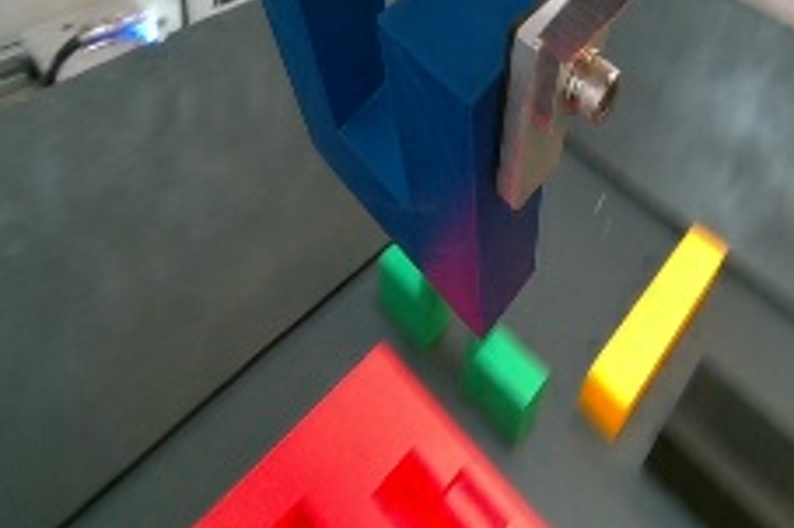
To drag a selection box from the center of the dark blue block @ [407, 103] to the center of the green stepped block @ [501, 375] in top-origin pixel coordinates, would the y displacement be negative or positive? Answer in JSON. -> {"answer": "positive"}
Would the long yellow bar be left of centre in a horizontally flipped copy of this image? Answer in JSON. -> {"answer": "yes"}
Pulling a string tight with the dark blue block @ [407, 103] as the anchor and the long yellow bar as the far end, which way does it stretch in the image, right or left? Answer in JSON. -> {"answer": "right"}
